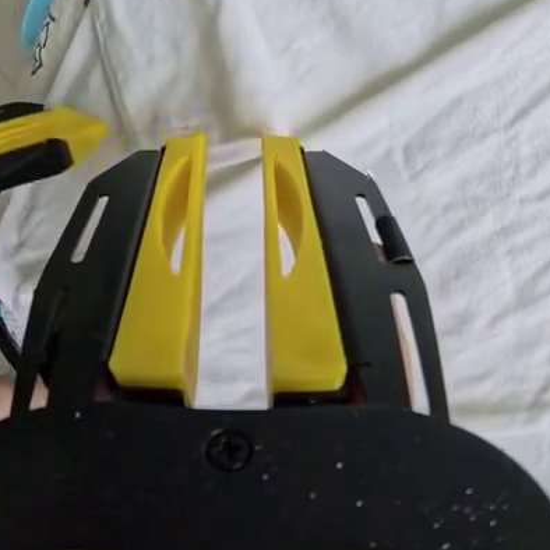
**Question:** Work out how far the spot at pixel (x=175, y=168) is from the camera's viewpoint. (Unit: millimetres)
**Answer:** 98 mm.

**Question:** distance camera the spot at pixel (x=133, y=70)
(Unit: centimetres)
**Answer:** 20.9 cm.

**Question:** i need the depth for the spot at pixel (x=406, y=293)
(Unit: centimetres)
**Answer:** 8.0 cm.

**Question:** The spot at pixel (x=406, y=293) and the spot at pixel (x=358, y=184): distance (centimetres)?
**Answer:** 3.2 cm.

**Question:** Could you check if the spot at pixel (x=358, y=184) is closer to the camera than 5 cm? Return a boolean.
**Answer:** False

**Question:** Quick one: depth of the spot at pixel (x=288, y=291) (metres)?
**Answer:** 0.079 m.

